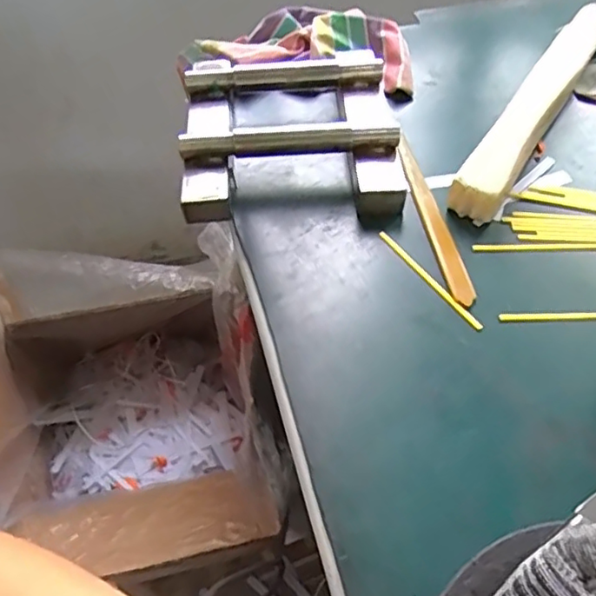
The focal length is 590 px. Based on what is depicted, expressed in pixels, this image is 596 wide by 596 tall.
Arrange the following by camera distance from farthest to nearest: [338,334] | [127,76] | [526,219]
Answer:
[127,76] → [526,219] → [338,334]

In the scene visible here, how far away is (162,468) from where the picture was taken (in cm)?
90.9

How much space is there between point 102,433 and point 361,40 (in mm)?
695

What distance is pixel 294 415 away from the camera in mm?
381

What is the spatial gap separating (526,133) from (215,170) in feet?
0.863

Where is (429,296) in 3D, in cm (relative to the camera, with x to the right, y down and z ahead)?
(9.5, -0.1, 42.8)

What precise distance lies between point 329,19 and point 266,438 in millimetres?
473

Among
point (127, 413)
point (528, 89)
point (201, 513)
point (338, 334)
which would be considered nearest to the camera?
point (338, 334)

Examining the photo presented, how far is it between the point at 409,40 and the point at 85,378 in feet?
2.429

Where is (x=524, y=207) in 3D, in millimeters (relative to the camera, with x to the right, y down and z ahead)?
(185, -74, 486)

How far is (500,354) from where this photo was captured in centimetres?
39.8

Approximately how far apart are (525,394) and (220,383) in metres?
0.702

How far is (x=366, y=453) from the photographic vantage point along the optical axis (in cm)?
36.3

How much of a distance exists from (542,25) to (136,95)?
72.0 cm

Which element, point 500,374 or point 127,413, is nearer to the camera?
point 500,374

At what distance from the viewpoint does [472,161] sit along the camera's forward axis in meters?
0.476

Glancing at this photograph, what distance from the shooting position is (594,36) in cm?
60.2

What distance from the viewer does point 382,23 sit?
598mm

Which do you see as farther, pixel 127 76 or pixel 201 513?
pixel 127 76

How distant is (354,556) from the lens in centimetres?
32.5

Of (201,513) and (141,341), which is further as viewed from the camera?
(141,341)

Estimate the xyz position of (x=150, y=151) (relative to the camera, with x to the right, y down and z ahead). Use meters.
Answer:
(-0.304, -0.302, 1.228)

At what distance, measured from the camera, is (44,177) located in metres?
1.179
